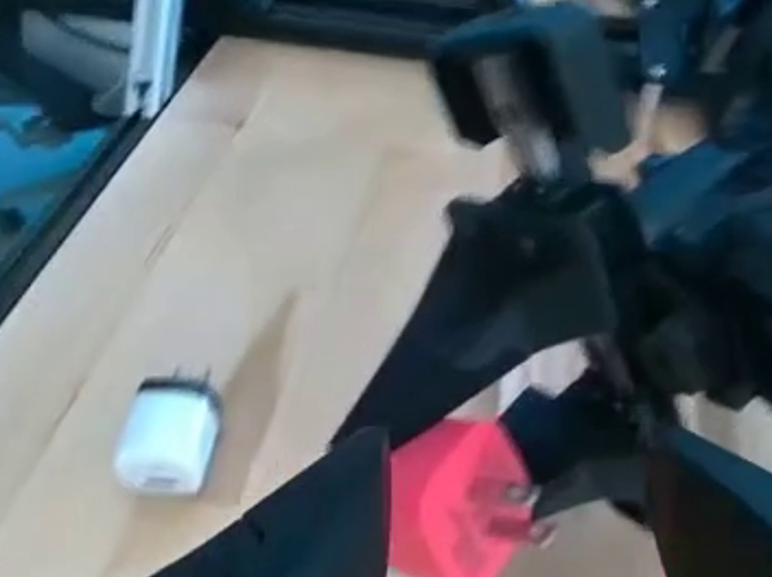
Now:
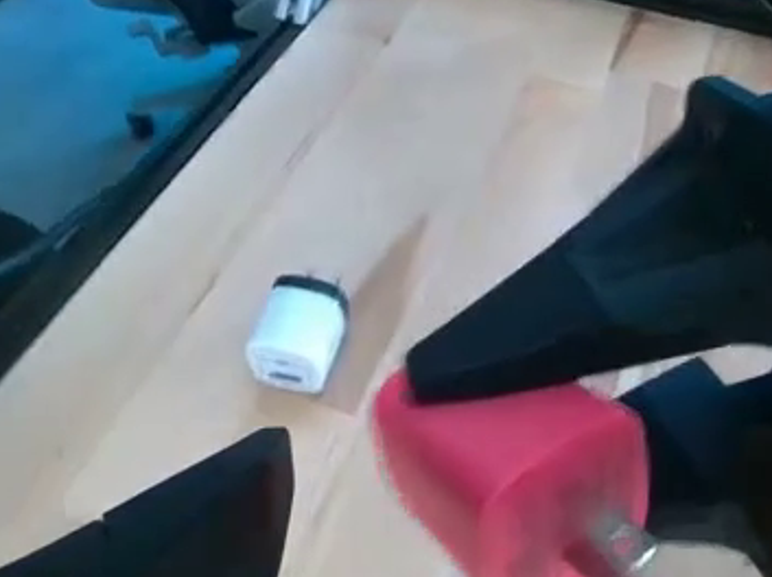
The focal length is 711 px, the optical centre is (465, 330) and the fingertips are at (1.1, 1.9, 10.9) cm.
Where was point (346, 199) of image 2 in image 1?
[210, 291]
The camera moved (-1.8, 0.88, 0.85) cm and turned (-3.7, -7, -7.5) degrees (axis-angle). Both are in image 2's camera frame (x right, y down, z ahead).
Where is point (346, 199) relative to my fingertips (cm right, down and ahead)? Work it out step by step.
In image 1: (210, 291)
Lens distortion: small
Corrected for the turn = (210, 291) rotated by (3.7, 7, 7.5) degrees = (313, 220)
Parallax in x = 313 - 346 = -33 px
Pixels from centre = 313 - 465 = -152 px
Depth = (focal length * move right - pixels from centre * move ahead) / parallax = (711 * (-1.8) - (-152) * 0.85) / (-33) = (-1279.8 - (-129.2)) / (-33) = -1150.6 / (-33) = 34.9 cm
Right of the camera = (x - centre x) * depth / focal length = (346 - 465) * 34.9 / 711 = -5.8 cm
Down from the camera = (y - centre y) * depth / focal length = (199 - 330) * 34.9 / 711 = -6.4 cm
From the fingertips = (right, down, depth) - fingertips = (-5.8, -6.4, 34.9) - (1.1, 1.9, 10.9) = (-6.9, -8.3, 24.0) cm
Between the fingers? no
